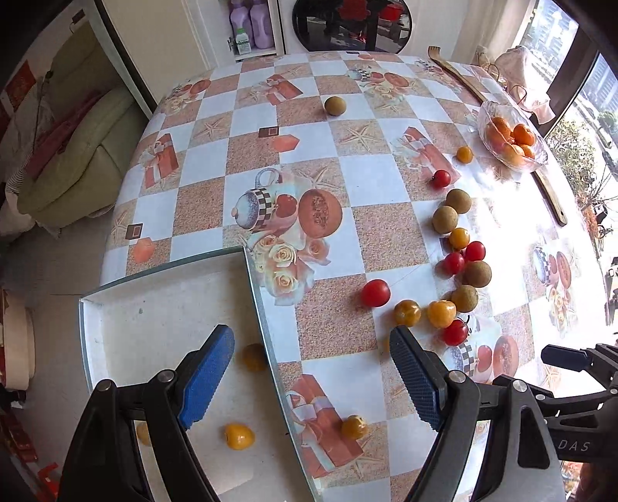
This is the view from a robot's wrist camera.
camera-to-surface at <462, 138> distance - 9.8 in
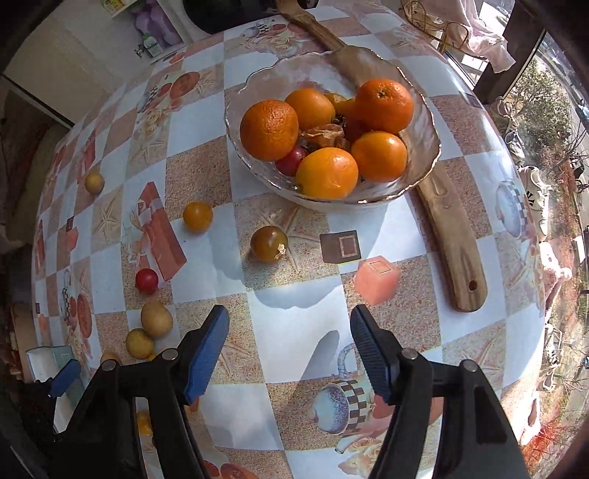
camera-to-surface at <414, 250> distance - 5.3 in
